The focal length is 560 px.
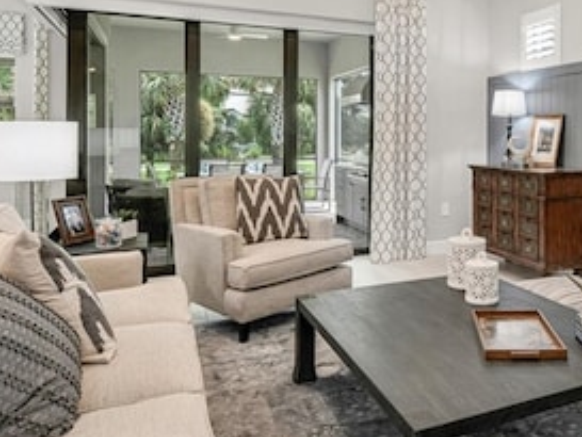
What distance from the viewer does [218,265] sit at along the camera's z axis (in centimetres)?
344

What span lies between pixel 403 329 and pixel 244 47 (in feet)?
11.9

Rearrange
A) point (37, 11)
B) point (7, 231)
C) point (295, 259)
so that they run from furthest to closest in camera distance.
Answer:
1. point (37, 11)
2. point (295, 259)
3. point (7, 231)

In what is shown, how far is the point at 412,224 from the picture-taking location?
5.20 metres

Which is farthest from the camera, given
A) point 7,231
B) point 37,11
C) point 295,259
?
point 37,11

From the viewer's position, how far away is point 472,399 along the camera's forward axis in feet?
5.33

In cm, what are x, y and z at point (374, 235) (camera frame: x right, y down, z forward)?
(80, 15, 521)

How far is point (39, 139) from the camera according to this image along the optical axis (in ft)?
10.3

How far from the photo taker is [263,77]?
17.0ft

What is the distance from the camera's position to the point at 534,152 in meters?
4.52

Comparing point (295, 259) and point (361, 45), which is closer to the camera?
point (295, 259)

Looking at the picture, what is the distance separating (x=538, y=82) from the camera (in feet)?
14.9

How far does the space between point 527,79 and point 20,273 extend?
424 centimetres

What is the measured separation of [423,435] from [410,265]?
3597mm

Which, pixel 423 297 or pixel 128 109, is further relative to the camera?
pixel 128 109

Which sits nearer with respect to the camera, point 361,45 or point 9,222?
point 9,222

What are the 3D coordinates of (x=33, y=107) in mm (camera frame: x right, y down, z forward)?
(-2252, -1064, 5722)

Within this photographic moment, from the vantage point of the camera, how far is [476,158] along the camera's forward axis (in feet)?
17.8

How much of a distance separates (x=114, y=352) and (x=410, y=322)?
105cm

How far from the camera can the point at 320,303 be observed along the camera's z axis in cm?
263

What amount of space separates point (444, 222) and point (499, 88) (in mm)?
1462

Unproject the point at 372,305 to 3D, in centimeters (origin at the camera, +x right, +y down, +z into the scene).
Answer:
(38, 38, 251)

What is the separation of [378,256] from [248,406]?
110 inches
